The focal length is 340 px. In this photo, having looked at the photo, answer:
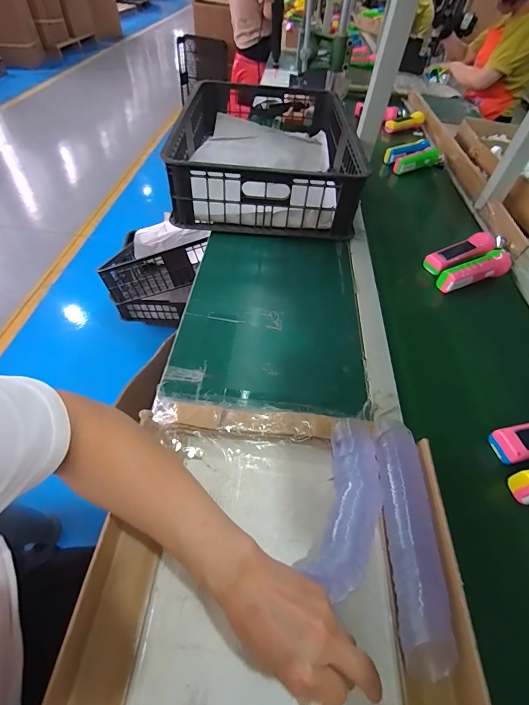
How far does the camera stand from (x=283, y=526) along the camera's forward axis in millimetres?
369

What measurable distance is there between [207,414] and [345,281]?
38.3 centimetres

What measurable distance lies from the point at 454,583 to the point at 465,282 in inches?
21.24

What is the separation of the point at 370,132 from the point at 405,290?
1.204 ft

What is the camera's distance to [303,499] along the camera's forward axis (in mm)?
388

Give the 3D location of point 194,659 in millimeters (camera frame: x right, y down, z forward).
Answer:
(-62, 274, 300)

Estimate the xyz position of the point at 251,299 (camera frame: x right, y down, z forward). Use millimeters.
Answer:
(-24, -95, 605)

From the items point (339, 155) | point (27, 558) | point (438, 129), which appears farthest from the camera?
point (438, 129)

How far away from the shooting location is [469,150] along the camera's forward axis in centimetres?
105.0

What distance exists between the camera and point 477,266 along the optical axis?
0.659 m

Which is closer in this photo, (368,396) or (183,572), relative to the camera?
(183,572)

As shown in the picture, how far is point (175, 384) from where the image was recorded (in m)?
0.477

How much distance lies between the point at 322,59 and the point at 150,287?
0.938 m

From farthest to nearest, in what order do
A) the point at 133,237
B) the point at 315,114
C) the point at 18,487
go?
the point at 133,237, the point at 315,114, the point at 18,487

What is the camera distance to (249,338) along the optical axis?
538 millimetres

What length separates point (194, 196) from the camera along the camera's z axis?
0.668 meters

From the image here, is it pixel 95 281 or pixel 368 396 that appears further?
pixel 95 281

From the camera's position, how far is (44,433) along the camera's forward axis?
0.776 ft

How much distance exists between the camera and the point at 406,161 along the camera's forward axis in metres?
0.992

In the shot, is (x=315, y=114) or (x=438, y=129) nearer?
(x=315, y=114)

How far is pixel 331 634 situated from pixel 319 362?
335 millimetres

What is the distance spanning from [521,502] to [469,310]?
1.261 feet

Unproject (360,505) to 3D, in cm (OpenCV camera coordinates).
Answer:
(10.1, 16.1, 35.4)
